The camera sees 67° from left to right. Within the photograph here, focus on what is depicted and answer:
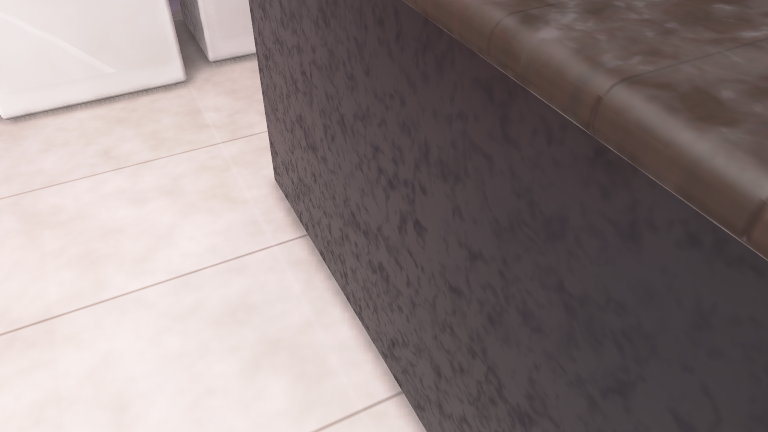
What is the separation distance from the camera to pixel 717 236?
1.471 ft

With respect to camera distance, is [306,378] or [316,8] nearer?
[316,8]

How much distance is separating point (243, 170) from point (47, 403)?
0.93 metres

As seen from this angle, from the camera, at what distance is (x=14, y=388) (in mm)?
1349

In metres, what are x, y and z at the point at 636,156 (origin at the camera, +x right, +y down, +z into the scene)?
(0.171, -0.040, 0.394)

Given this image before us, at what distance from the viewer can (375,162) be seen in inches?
41.49

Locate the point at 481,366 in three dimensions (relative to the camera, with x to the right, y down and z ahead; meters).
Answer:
(0.152, 0.235, 0.905)

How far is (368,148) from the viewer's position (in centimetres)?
106.5

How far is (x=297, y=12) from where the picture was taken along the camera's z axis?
119.9cm

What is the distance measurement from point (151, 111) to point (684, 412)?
2189 mm

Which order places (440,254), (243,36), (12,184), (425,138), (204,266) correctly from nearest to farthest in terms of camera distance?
1. (425,138)
2. (440,254)
3. (204,266)
4. (12,184)
5. (243,36)

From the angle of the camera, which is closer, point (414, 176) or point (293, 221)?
point (414, 176)

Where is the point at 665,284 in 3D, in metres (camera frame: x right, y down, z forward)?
(0.248, 0.060, 0.511)

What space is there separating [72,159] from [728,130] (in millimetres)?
2126

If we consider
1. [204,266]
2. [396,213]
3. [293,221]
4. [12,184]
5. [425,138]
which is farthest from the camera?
[12,184]

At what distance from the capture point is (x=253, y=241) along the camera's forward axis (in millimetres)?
1726

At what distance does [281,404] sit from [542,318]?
80.8cm

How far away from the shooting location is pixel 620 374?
1.982 ft

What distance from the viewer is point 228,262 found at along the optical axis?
1.66 meters

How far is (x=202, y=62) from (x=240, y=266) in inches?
52.02

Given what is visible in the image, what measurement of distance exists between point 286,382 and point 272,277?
13.55 inches

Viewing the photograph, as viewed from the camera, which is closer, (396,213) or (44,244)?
(396,213)

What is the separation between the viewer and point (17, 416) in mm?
1296
